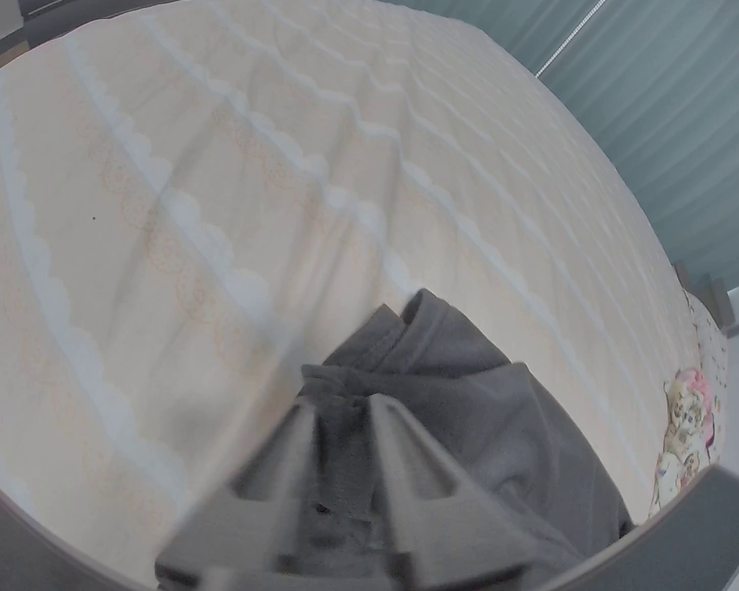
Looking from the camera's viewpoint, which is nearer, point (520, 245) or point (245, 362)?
point (245, 362)

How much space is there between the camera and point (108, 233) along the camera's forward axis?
0.089 metres

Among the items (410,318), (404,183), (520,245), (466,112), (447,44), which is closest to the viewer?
(410,318)

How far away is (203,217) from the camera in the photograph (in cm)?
11.3

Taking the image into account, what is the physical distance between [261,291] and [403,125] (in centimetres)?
18.6

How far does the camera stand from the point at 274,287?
11.8cm

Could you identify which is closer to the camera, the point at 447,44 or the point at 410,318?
the point at 410,318

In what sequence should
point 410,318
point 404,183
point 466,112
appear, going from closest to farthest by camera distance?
point 410,318
point 404,183
point 466,112

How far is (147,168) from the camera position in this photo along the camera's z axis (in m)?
0.104

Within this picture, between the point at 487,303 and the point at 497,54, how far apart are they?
0.891 meters

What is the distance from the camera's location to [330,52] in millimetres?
211

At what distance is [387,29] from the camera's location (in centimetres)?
29.7

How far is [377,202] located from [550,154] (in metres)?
0.394

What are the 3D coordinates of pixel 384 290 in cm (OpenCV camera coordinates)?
(0.8, -0.2, 14.4)

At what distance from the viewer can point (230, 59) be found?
15.3 cm

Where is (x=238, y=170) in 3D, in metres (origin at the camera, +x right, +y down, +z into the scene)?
(-0.073, -0.069, 0.128)

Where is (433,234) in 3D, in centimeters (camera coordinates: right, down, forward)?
(4.3, -4.0, 17.3)

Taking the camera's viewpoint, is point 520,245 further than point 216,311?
Yes

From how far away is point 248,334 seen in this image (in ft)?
0.354

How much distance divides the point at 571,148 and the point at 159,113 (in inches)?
27.92

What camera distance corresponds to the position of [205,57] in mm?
143

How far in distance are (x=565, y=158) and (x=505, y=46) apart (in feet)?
3.570

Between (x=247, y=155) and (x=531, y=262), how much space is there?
0.236m
